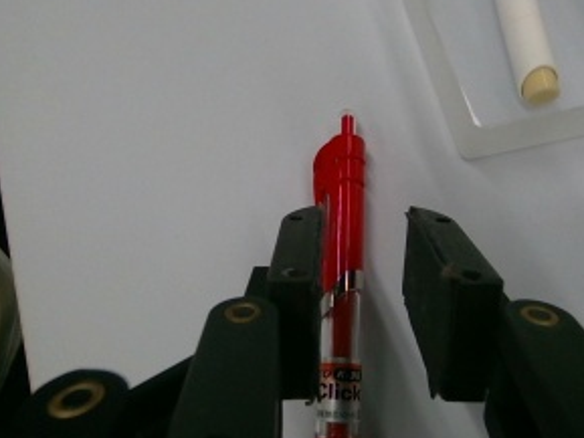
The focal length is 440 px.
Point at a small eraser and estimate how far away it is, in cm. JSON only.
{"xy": [540, 87], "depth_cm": 13.6}
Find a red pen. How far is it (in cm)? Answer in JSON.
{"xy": [340, 158], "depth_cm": 13.5}
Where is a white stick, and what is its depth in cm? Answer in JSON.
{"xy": [528, 47], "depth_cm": 14.2}
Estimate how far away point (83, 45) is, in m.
0.18
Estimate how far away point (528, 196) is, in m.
0.13
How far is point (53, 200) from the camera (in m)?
0.15
